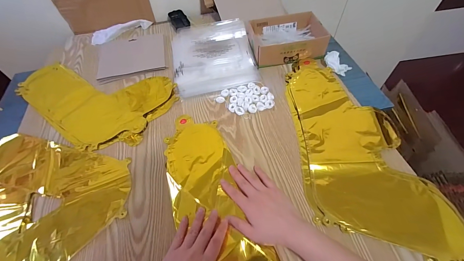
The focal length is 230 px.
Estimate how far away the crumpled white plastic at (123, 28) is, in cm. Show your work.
Edges: (91, 41), (151, 21)
Actual span ~ 20.9 cm
Span in the image = sqrt((151 - 91)**2 + (41 - 21)**2) = 63 px
Depth = focal length * actual span / span in the image = 230 * 20.9 / 63 = 76.3 cm
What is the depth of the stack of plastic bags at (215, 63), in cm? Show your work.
Edges: (173, 69), (251, 49)
Actual span ~ 23.0 cm
Span in the image = sqrt((251 - 173)**2 + (69 - 49)**2) = 81 px
Depth = focal length * actual span / span in the image = 230 * 23.0 / 81 = 65.3 cm
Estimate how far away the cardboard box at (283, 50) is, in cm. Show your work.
Edges: (250, 46), (329, 34)
Actual span ~ 21.7 cm
Span in the image = sqrt((329 - 250)**2 + (46 - 34)**2) = 80 px
Depth = focal length * actual span / span in the image = 230 * 21.7 / 80 = 62.4 cm
